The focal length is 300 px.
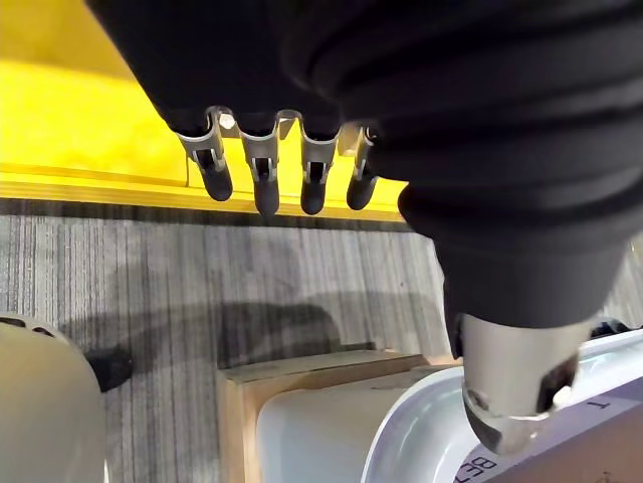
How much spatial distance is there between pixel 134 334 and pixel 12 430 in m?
0.37

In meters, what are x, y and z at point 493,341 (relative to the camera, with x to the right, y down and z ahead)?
(0.042, 0.023, 0.078)

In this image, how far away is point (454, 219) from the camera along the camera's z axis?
64 mm

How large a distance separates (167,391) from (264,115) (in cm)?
51.8

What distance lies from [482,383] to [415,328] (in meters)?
0.64

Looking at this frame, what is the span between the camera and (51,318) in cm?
45.0

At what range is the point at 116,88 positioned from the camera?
1.126 feet

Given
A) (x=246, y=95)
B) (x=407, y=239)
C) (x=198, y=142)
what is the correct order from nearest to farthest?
1. (x=246, y=95)
2. (x=198, y=142)
3. (x=407, y=239)

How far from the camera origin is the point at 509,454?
0.10 meters

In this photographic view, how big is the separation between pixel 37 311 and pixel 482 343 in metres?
0.59

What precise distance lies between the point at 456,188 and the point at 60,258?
1.968 ft

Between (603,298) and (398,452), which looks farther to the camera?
(398,452)

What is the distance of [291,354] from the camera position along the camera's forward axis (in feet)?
1.87

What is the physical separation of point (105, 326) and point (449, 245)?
0.56 metres

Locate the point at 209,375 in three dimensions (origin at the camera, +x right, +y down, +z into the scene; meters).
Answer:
(-0.201, 0.208, 0.513)

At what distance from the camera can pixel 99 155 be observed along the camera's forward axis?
0.33 meters

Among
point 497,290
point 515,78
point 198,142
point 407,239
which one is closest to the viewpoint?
point 515,78

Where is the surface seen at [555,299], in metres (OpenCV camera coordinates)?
(0.045, 0.009, 0.061)

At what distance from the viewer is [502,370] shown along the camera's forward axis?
8.3 cm

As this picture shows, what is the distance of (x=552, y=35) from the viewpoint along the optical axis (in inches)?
1.62

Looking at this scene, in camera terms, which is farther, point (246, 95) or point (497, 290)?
point (246, 95)

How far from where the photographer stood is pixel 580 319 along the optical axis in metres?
0.06

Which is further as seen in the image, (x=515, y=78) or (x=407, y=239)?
(x=407, y=239)
